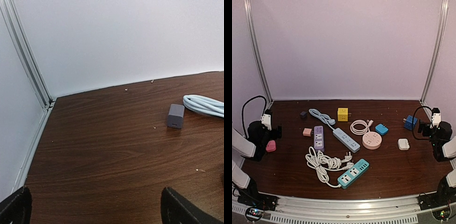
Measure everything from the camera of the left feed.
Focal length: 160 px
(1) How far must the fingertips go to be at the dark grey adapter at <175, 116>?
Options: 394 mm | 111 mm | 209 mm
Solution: 209 mm
